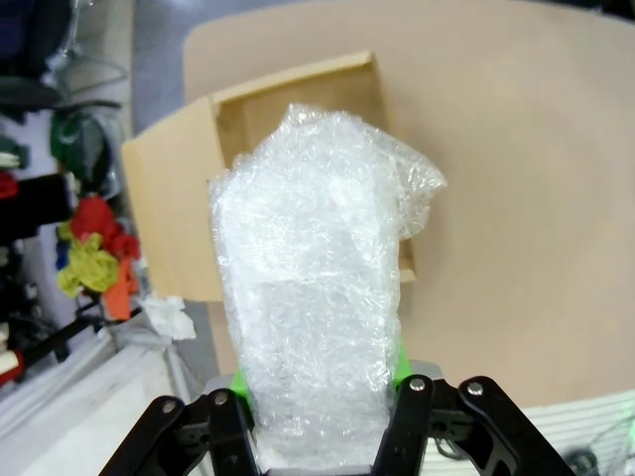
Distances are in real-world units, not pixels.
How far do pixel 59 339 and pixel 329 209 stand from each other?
1866 millimetres

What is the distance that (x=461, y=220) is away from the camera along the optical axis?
429mm

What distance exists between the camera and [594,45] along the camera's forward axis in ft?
1.10

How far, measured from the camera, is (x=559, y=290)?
421 millimetres

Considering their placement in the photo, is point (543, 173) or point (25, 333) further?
point (25, 333)

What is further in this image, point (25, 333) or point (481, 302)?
point (25, 333)

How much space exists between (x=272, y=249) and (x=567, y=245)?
0.46 metres

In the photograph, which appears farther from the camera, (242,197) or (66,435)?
(66,435)

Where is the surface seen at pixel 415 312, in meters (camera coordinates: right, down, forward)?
(0.126, 0.092, 0.468)

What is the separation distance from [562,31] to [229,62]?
45.7cm

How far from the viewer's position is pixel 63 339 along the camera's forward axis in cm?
141.8

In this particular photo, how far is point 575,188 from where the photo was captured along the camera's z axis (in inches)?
15.30

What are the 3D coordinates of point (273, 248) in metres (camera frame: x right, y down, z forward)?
(-0.013, 0.001, 0.098)

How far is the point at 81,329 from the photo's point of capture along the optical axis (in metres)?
1.53

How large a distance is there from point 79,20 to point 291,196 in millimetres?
2188

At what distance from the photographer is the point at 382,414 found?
0.353 ft

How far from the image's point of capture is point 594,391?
0.44 meters

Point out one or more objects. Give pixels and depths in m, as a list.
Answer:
- box [170,212]: 0.443 m
